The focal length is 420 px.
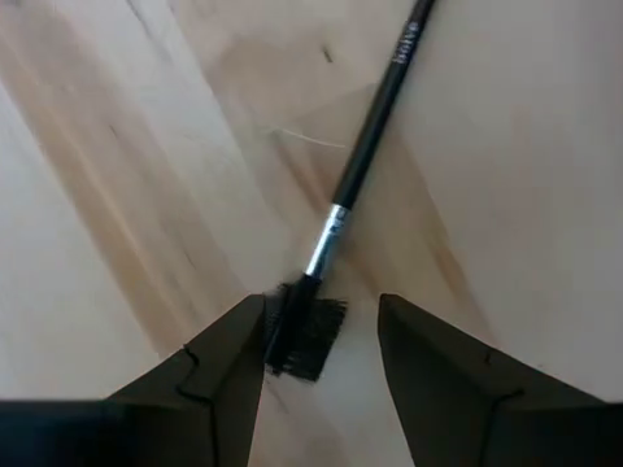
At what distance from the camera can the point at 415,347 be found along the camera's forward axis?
0.274 ft

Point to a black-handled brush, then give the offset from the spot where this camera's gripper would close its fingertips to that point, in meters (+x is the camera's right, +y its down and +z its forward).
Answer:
[367, 143], offset (0.012, -0.046, 0.010)

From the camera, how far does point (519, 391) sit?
0.061 m

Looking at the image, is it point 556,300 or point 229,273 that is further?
point 556,300

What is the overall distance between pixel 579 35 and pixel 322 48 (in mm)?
80

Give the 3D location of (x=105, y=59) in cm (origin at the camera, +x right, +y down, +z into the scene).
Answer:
(-5.4, -4.6, 10.7)

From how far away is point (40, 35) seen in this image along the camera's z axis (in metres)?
0.104

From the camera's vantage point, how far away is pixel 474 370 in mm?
68

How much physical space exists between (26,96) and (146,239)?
4.8cm

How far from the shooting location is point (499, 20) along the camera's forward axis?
0.416 ft

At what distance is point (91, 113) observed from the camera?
10.8 cm

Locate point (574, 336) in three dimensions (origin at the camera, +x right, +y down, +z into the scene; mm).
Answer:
(86, 34, 142)

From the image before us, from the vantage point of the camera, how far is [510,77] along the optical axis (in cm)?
12.9

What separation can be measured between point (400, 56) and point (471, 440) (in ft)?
0.322

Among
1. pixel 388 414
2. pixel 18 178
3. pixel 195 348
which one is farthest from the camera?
pixel 388 414

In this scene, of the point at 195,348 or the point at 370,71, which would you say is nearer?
the point at 195,348

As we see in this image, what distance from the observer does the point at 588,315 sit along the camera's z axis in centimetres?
14.2

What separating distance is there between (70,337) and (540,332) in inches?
5.65
